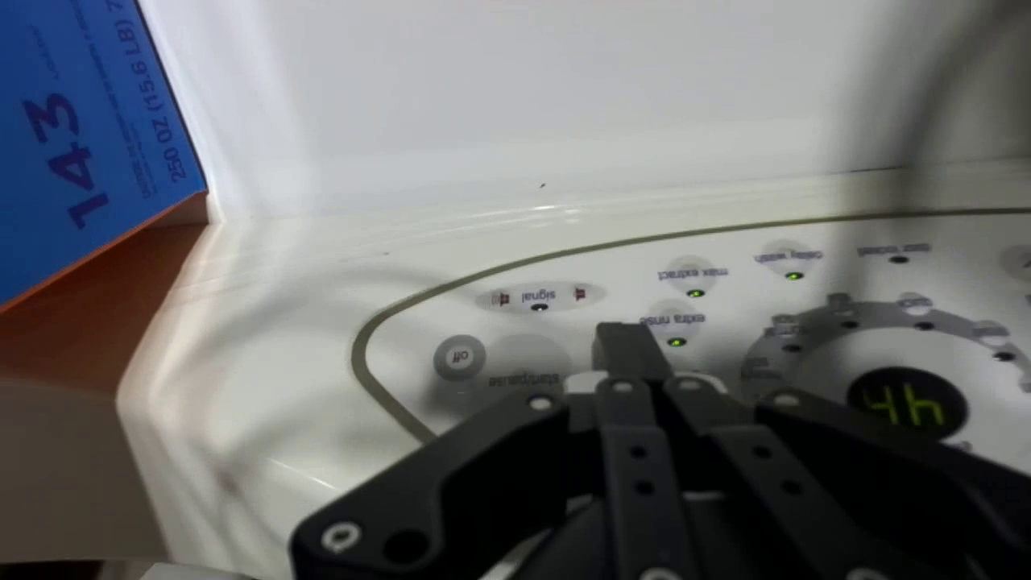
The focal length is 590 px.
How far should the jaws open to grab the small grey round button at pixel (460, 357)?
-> 1.9 cm
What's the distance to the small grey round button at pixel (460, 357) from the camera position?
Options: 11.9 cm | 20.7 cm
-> 20.7 cm
